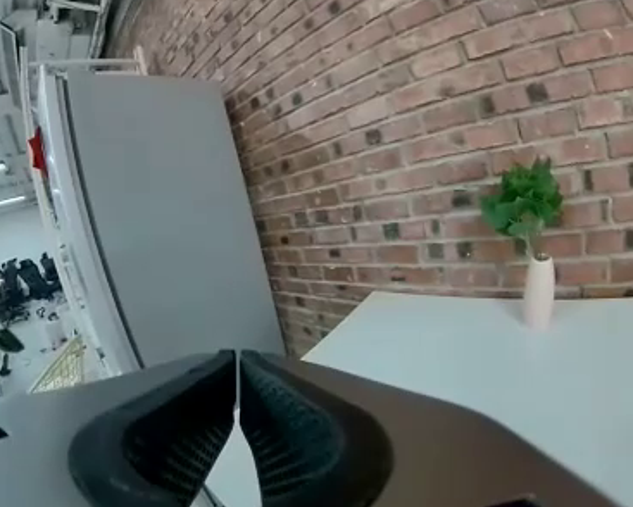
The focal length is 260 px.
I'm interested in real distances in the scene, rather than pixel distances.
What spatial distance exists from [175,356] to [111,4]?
2.152 meters

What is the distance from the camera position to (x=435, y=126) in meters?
0.536

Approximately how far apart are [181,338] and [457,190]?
756 mm

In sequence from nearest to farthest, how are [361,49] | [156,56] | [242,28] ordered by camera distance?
[361,49] < [242,28] < [156,56]

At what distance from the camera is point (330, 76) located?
0.604 metres

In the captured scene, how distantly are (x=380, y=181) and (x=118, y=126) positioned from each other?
0.668 meters

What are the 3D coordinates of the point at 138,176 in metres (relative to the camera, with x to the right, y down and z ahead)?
(-0.424, -0.185, 0.514)

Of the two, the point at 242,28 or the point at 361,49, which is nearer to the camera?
the point at 361,49

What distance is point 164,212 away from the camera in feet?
1.894

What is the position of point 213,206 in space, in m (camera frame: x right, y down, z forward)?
(-0.297, -0.137, 0.706)

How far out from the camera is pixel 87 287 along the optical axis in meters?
0.420

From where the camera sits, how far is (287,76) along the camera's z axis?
0.664 meters

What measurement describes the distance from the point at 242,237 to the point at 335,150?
38.5 cm

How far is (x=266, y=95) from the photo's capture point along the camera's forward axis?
0.723 metres

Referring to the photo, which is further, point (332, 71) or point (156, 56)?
point (156, 56)

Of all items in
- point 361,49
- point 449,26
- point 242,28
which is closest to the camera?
point 449,26

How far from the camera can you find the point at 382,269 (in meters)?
0.729

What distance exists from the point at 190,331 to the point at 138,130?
0.563m

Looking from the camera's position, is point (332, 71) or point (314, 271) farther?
point (314, 271)

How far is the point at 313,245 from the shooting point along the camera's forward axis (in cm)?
83.2

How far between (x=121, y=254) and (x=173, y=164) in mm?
280

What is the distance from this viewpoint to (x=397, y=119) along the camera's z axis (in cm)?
57.1

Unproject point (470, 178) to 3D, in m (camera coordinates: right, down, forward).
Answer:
(0.333, -0.149, 0.538)
